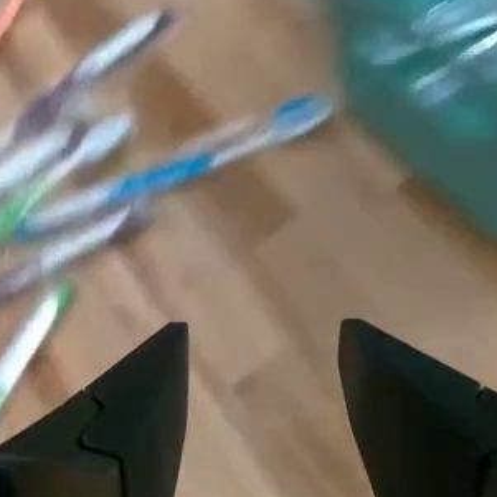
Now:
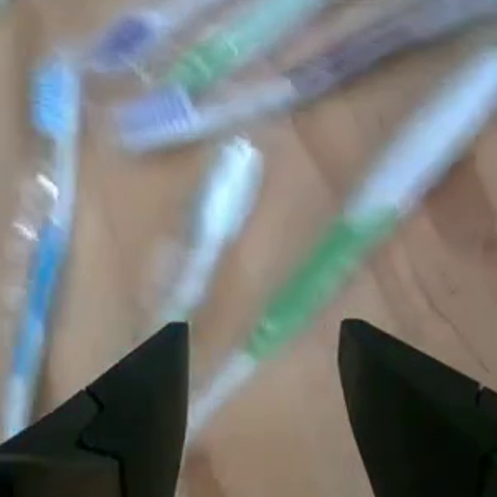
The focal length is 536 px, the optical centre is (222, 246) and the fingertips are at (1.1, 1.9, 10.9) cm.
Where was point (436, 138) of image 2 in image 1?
[27, 343]
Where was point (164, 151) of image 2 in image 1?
out of view
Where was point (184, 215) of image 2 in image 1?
out of view
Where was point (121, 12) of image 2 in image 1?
out of view
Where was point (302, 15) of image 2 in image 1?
out of view
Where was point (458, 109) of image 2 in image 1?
[38, 324]
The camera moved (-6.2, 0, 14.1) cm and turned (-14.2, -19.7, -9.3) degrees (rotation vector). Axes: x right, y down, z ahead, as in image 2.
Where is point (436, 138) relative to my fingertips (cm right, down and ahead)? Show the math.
Same point in image 1: (27, 343)
Lens distortion: small
Without the rotation = (27, 343) rotated by (14.2, 19.7, 9.3) degrees = (219, 191)
Shift in x = 219 − 436 = -217 px
Pixels from centre = 219 − 222 = -3 px
Depth = (focal length × move right − pixels from centre × move ahead) / shift = (536 × (-6.2) − (-3) × 14.1) / (-217) = (-3323.2 − (-42.3)) / (-217) = -3280.9 / (-217) = 15.1 cm
Right of the camera = (x − centre x) × depth / focal length = (436 − 222) × 15.1 / 536 = 6.0 cm
Down from the camera = (y − centre y) × depth / focal length = (138 − 246) × 15.1 / 536 = -3.0 cm
Offset = (right, down, depth) − fingertips = (6.0, -3.0, 15.1) − (1.1, 1.9, 10.9) = (4.9, -4.9, 4.2) cm
Would the fingertips close on that exact spot? no
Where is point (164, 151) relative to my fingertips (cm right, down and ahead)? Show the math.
Same point in image 1: out of view, so can't triangulate
Estimated depth ≈ 19.4 cm
Right of the camera = (x − centre x) × depth / focal length = (164 − 222) × 19.4 / 536 = -2.1 cm
Down from the camera = (y − centre y) × depth / focal length = (151 − 246) × 19.4 / 536 = -3.4 cm
Offset = (right, down, depth) − fingertips = (-2.1, -3.4, 19.4) − (1.1, 1.9, 10.9) = (-3.2, -5.3, 8.5) cm
Would the fingertips close on that exact spot? no
